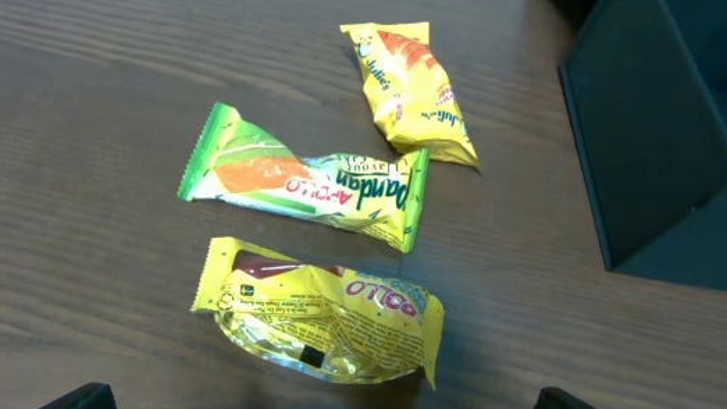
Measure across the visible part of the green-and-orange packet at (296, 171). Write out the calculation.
Real size ~ 12.0 cm
Opposite edges: (195, 147), (422, 202)
Size in the image = sqrt((422 - 195)**2 + (202 - 147)**2) = 234 px
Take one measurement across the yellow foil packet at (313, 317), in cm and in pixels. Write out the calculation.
Real size ~ 10.3 cm
Opposite edges: (198, 289), (438, 349)
Size in the image = sqrt((438 - 198)**2 + (349 - 289)**2) = 247 px
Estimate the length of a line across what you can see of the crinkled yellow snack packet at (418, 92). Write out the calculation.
Real size ~ 4.8 cm
Opposite edges: (371, 110), (450, 81)
Size in the image = sqrt((450 - 371)**2 + (110 - 81)**2) = 84 px
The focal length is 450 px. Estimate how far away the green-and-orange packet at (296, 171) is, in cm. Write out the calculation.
Distance from the camera = focal length * real size / size in the image = 450 * 12.0 / 234 = 23.1 cm
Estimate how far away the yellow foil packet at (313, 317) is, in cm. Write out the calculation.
Distance from the camera = focal length * real size / size in the image = 450 * 10.3 / 247 = 18.8 cm
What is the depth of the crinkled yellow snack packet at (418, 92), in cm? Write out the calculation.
Distance from the camera = focal length * real size / size in the image = 450 * 4.8 / 84 = 25.7 cm
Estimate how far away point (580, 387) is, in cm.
20.5
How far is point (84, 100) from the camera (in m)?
0.27
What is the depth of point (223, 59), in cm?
30.3
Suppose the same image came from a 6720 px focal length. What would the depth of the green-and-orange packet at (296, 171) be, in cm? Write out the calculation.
Distance from the camera = focal length * real size / size in the image = 6720 * 12.0 / 234 = 344.6 cm
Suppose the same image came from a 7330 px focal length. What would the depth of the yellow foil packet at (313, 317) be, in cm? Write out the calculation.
Distance from the camera = focal length * real size / size in the image = 7330 * 10.3 / 247 = 305.7 cm
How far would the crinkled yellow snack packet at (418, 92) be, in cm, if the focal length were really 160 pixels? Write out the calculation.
Distance from the camera = focal length * real size / size in the image = 160 * 4.8 / 84 = 9.1 cm
